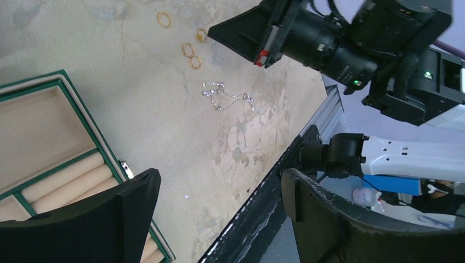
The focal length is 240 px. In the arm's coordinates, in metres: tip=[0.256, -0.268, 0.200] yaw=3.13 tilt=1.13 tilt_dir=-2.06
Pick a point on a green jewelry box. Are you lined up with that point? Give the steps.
Green jewelry box: at (62, 166)
Going straight down, the gripper lands at: (118, 165)
Error right in the picture: about -0.065 m
Error up in the picture: about 0.001 m
Picture right, in the arm's axes = (cos(yaw), sin(yaw)) = (cos(3.13), sin(3.13)) = (-1.000, 0.012)
Picture up, in the arm's axes = (-sin(yaw), cos(yaw)) = (-0.012, -1.000)
Move = error right * picture right + error up * picture up = -0.065 * (-1.000, 0.012) + 0.001 * (-0.012, -1.000) = (0.065, -0.002) m
Goal = tip + move = (0.256, -0.268) + (0.065, -0.002) = (0.321, -0.270) m
Distance to move = sqrt(0.065^2 + (-0.002)^2) = 0.065 m
Lined up (within 0.02 m)? 0.065 >= 0.02, so no
